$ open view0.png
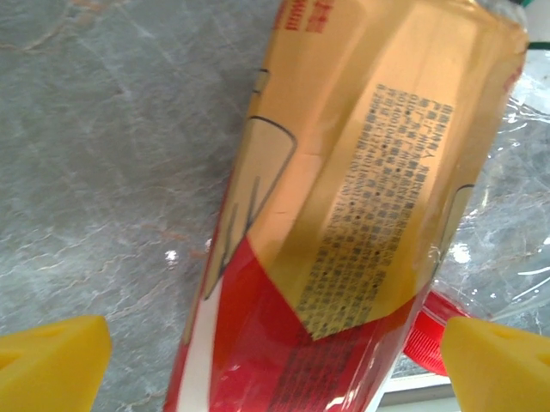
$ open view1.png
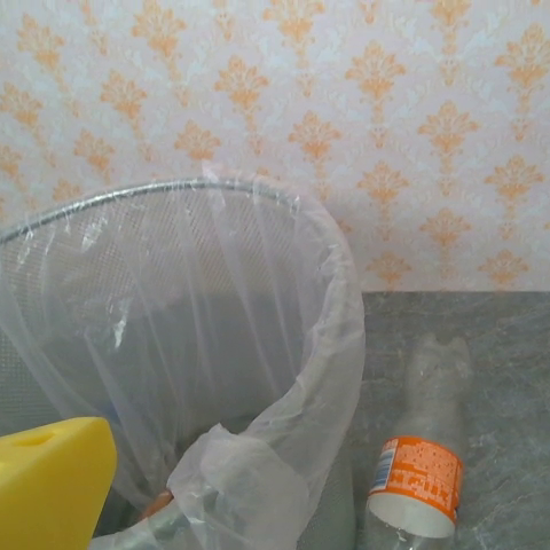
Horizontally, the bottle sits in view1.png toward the right.
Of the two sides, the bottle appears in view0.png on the right.
